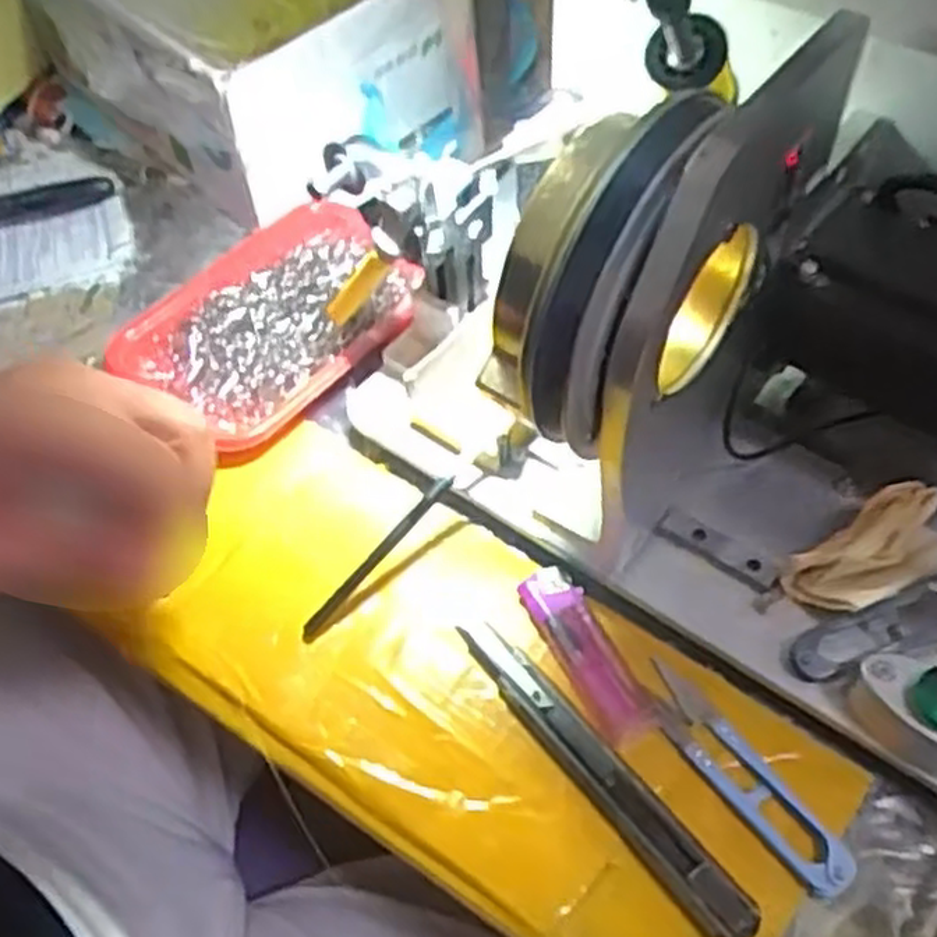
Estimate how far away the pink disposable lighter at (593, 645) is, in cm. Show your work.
Endpoints: (536, 571), (637, 733)
Real size ≈ 7.7 cm
Size in pixels = sqrt((637 - 536)^2 + (733 - 571)^2) = 191 px
Focal length ≈ 990 px
Depth = focal length * real size / size in pixels = 990 * 7.7 / 191 = 39.9 cm
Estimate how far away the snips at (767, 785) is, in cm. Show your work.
Endpoints: (652, 663), (855, 876)
Real size ≈ 10.9 cm
Size in pixels = sqrt((855 - 652)^2 + (876 - 663)^2) = 294 px
Depth = focal length * real size / size in pixels = 990 * 10.9 / 294 = 36.7 cm
